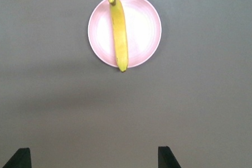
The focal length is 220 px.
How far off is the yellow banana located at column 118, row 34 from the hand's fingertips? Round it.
Around 0.43 meters to the yellow banana located at column 118, row 34.
